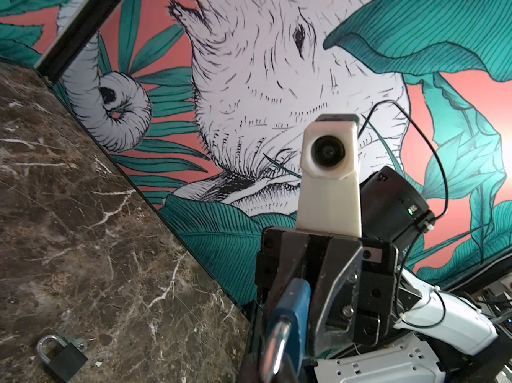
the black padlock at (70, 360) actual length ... 5.3 centimetres.
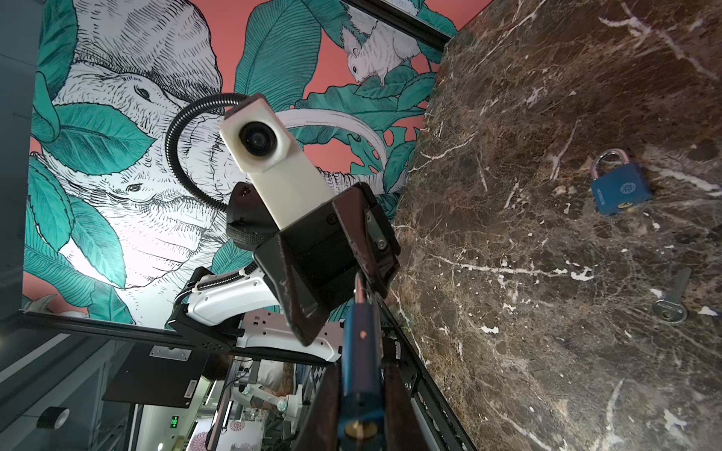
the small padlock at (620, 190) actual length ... 6.3 centimetres.
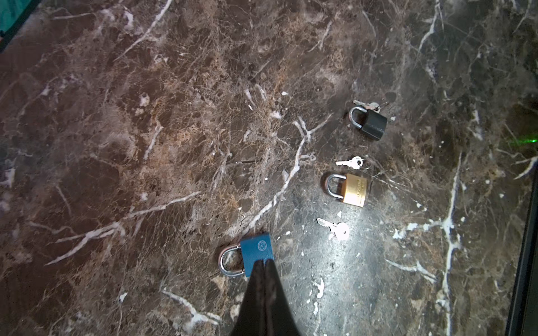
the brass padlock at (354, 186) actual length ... 5.2 centimetres.
